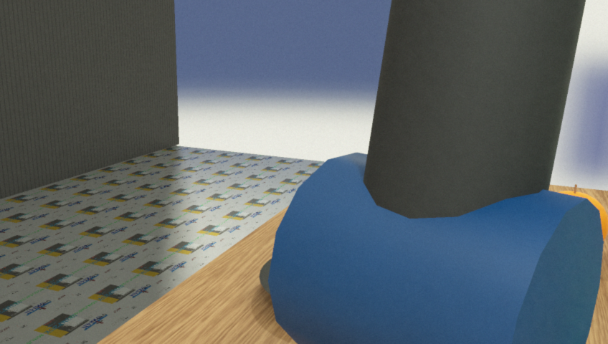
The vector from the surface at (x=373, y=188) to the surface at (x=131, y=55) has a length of five hundred eight centimetres.
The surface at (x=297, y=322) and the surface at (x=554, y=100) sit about twelve centimetres from each other.
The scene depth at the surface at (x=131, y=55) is four hundred ninety-five centimetres.
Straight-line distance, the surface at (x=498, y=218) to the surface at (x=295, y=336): ten centimetres.
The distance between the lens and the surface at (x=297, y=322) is twenty-two centimetres.
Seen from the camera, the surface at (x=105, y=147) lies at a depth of four hundred seventy-seven centimetres.
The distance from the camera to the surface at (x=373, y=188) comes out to twenty-one centimetres.
